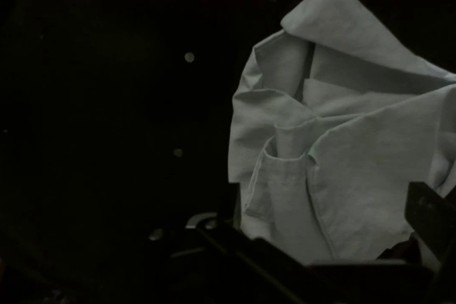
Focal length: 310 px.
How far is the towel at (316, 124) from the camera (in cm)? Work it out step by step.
Real size ≈ 18.5 cm
Edge pixels: (238, 86), (450, 191)
Apparent size = √((450 - 238)² + (191 - 86)²) = 237 px
Depth = focal length × real size / apparent size = 310 × 18.5 / 237 = 24.2 cm
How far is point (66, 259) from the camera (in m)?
0.232
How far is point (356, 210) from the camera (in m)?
0.228
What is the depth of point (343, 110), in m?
0.223
